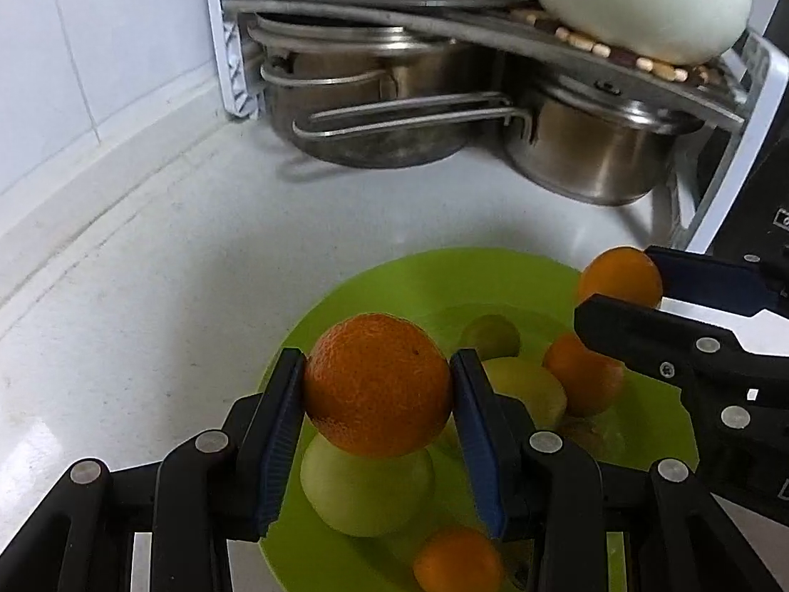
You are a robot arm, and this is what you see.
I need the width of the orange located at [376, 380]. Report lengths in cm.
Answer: Around 3.7 cm.
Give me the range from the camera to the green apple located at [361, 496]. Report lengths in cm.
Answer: Around 13.1 cm.
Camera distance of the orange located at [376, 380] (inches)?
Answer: Around 3.9 in.
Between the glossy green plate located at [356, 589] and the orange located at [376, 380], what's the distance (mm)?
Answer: Around 102 mm.
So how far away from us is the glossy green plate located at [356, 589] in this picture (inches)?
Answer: Around 5.1 in.
